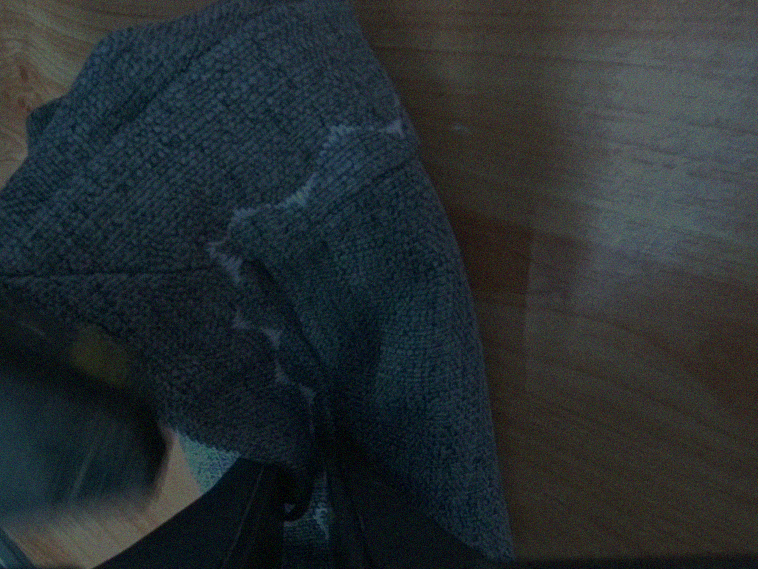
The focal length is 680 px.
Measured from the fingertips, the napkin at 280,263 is 1.8 inches away.
